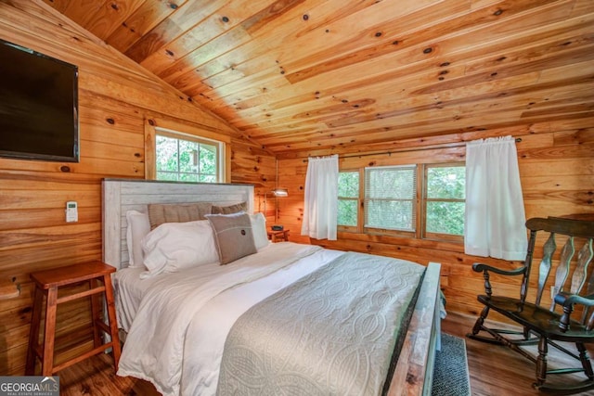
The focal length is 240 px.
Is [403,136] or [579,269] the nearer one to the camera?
[579,269]

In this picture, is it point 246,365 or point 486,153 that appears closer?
point 246,365

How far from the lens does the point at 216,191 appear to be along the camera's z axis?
2773 millimetres

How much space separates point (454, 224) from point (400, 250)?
26.1 inches

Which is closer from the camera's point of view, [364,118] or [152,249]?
[152,249]

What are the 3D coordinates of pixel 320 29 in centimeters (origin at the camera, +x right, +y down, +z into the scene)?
(16, -114, 162)

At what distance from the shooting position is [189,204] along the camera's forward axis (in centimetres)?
238

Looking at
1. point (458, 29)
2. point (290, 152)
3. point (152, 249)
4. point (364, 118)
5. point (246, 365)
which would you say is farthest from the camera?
point (290, 152)

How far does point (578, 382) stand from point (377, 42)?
269 centimetres

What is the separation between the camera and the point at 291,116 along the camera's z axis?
275 centimetres

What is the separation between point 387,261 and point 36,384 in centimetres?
244

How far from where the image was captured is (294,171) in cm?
379

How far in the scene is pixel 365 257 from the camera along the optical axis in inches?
85.6

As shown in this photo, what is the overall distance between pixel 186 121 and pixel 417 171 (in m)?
2.70

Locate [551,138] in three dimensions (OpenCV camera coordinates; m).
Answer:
(2.33, -0.54, 2.19)

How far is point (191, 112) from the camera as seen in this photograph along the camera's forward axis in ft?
8.59

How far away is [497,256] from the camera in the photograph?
7.76 ft

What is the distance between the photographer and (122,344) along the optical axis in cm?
181

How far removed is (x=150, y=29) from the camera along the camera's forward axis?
175 cm

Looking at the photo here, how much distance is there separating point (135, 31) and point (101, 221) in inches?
58.9

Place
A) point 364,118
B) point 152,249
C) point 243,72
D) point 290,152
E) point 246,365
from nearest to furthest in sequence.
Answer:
point 246,365 → point 152,249 → point 243,72 → point 364,118 → point 290,152

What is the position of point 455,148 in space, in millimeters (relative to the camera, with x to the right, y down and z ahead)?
(1722, -535, 2602)

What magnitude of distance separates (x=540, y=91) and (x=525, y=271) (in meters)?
1.47
